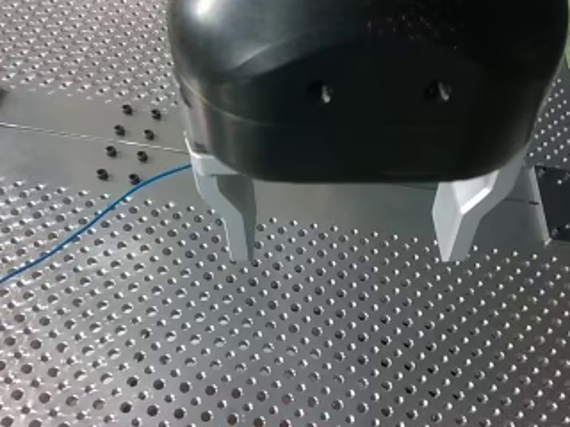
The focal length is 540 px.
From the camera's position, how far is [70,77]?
60.7cm

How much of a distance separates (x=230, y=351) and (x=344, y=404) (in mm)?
101

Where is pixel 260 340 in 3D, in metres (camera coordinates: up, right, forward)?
(-0.106, -0.020, 0.449)

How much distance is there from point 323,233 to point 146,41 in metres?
0.328

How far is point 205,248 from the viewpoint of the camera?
496mm

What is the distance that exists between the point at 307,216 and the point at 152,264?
0.501ft

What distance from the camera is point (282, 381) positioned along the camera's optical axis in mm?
430

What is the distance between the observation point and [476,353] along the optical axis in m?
0.464

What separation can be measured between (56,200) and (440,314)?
1.206ft

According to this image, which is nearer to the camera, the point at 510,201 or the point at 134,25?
the point at 510,201

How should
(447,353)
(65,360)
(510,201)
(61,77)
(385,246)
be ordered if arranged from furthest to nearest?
(61,77)
(510,201)
(385,246)
(447,353)
(65,360)

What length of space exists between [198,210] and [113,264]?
0.092 metres

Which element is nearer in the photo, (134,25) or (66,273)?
(66,273)

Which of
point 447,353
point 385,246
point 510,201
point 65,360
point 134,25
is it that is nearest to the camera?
point 65,360

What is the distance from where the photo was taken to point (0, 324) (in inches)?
17.21

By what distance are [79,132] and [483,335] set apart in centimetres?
43.8

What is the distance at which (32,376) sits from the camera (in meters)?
0.416

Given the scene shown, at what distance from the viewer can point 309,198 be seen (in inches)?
21.35

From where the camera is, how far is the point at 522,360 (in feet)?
1.513

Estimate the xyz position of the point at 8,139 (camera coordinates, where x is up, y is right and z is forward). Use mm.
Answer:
(72, -272, 548)

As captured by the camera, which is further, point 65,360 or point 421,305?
point 421,305

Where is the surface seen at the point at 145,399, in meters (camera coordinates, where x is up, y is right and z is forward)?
(-0.141, -0.106, 0.412)

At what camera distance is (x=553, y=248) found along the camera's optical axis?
53.4 cm
